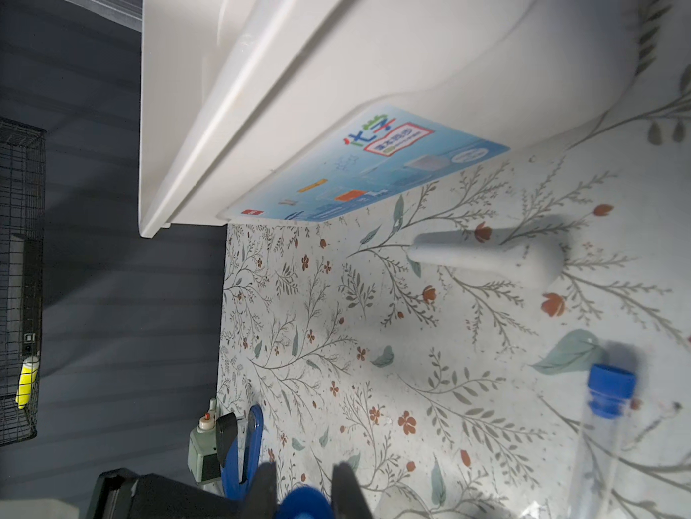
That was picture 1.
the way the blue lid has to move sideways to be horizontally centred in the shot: left.
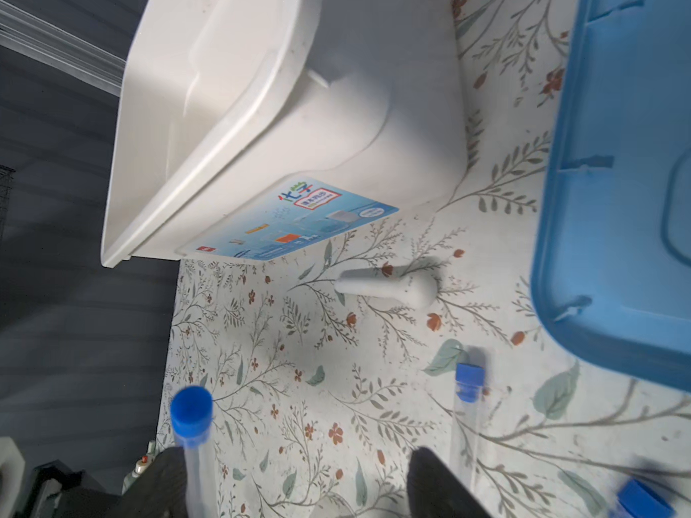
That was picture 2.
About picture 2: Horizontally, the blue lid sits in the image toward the left.
